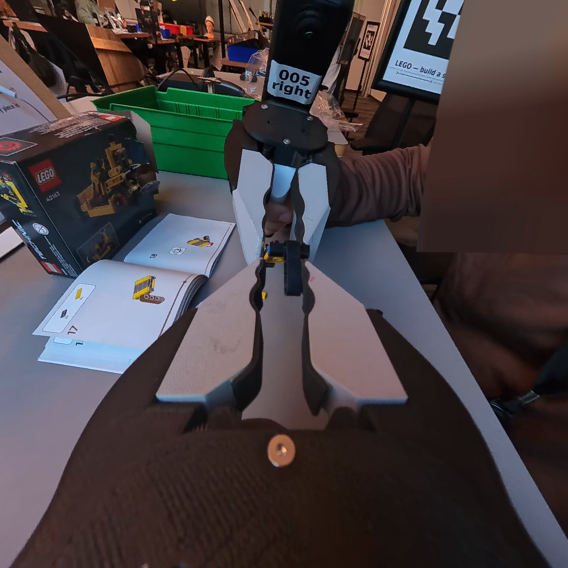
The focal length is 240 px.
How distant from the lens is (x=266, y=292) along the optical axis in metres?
0.268

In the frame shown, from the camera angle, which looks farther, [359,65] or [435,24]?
[359,65]

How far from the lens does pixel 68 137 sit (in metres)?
0.206

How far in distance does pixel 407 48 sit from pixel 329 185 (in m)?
0.757

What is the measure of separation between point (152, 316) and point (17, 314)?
0.136 metres

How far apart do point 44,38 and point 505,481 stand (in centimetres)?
381.7

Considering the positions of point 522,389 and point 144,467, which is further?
point 522,389

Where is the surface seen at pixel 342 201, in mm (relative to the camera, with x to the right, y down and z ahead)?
(88, -123, 356)

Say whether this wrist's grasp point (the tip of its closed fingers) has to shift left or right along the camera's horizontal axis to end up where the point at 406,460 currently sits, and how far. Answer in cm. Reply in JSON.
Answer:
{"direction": "right", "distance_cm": 2.5}

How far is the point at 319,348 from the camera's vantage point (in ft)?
0.255

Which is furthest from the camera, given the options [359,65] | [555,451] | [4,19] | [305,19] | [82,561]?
[359,65]

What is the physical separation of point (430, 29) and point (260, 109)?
745mm

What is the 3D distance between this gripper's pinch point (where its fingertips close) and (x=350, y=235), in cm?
24.9

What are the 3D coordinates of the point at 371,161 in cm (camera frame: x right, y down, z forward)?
(13.5, -18.8, 36.8)

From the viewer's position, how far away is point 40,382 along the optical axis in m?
0.181

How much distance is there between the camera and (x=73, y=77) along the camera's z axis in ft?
7.673

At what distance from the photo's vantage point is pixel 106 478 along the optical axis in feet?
0.160

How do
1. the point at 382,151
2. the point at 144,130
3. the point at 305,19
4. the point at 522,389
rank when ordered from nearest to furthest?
the point at 305,19 → the point at 522,389 → the point at 144,130 → the point at 382,151

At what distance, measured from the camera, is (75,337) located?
184mm

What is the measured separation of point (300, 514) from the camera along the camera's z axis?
42mm

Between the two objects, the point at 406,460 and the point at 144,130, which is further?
the point at 144,130

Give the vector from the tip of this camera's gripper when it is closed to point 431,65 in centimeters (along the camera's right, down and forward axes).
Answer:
(39.9, -57.5, 49.1)

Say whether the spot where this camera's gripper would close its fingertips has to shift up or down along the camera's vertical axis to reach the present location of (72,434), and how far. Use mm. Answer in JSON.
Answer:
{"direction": "down", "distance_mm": 116}

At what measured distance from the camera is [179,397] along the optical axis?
6.4cm

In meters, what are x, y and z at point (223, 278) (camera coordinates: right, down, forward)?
(-0.070, -0.006, 0.277)

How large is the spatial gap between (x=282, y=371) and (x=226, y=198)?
1.052 ft

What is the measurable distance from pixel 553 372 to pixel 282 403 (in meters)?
0.228
